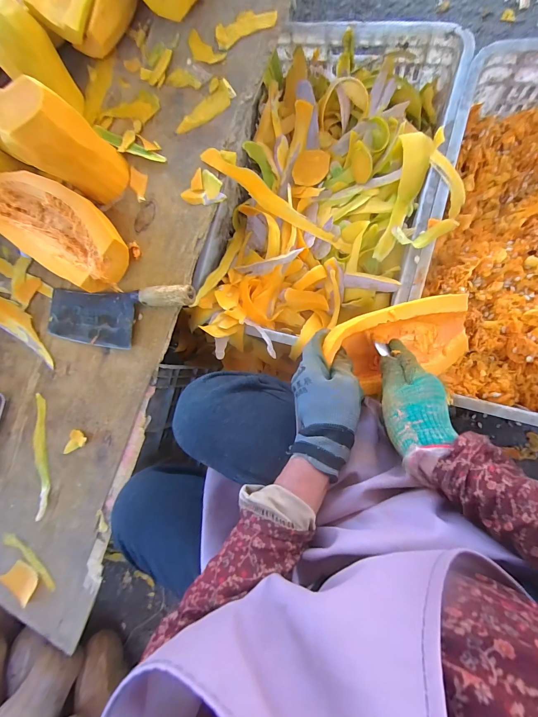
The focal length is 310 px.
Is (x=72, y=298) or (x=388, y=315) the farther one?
(x=72, y=298)

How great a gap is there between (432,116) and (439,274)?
0.279 metres

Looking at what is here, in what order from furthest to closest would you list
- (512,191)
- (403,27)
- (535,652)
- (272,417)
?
(512,191) → (403,27) → (272,417) → (535,652)

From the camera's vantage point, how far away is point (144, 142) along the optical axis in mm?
468

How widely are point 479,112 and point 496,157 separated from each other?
9.0cm

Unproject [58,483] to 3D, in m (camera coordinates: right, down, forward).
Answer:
(-0.336, 0.200, 0.498)

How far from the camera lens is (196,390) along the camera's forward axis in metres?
0.371

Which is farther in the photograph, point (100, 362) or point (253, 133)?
point (253, 133)

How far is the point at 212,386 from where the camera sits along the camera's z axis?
1.199ft

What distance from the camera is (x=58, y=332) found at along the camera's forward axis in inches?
19.70

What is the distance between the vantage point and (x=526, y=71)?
0.457 meters

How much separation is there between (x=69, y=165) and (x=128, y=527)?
48.4 cm

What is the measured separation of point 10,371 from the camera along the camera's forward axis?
517 mm

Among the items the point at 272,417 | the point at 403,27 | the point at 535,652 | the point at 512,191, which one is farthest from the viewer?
the point at 512,191

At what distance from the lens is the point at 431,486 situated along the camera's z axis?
0.977 ft

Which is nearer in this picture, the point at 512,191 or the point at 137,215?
the point at 137,215

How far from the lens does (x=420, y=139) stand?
0.456 m

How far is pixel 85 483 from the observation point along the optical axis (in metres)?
0.491

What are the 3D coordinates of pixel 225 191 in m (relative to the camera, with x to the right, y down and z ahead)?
(-0.075, -0.288, 0.537)

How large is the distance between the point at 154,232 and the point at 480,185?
0.540 m

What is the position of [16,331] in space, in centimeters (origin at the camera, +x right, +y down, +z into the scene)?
(-41.2, -4.5, 50.9)

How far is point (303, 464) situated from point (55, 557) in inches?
19.03

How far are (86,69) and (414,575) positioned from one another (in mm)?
746
